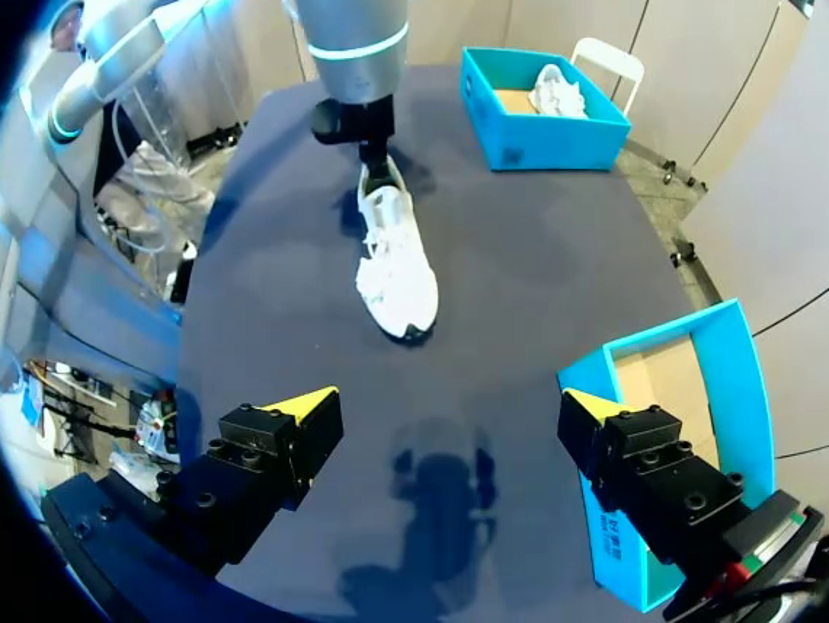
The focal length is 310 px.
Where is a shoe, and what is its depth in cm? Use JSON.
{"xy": [394, 281], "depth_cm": 39.3}
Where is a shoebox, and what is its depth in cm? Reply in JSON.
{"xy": [521, 139], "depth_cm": 52.6}
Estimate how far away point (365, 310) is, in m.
0.447
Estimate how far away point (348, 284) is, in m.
0.465
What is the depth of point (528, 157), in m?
0.573
